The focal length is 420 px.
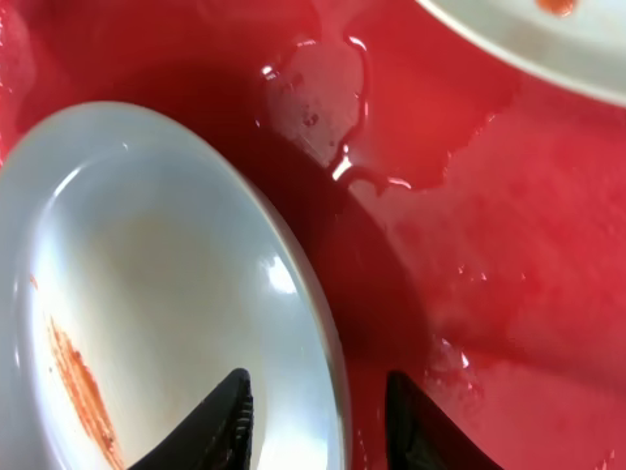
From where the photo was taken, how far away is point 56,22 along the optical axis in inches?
6.38

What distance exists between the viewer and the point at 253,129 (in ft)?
0.41

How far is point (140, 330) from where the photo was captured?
0.510 feet

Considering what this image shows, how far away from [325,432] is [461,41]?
0.355 feet

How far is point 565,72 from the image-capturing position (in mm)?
73

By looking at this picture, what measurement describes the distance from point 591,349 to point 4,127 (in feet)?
0.78

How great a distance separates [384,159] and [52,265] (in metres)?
0.15

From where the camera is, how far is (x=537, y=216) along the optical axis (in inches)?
3.66

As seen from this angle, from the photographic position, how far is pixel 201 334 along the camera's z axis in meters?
0.14

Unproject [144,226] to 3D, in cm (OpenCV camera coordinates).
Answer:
(-5.8, -0.3, 14.6)

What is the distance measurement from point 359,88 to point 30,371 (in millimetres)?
191

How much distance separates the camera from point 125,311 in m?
0.16

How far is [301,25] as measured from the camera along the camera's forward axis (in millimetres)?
113

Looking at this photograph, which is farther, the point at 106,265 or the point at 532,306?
the point at 106,265

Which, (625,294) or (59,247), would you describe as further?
(59,247)

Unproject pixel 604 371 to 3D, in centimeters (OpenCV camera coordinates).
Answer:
(6.4, 3.0, 9.2)

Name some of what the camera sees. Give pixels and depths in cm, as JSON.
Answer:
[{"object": "plate", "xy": [140, 300], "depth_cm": 15.3}]
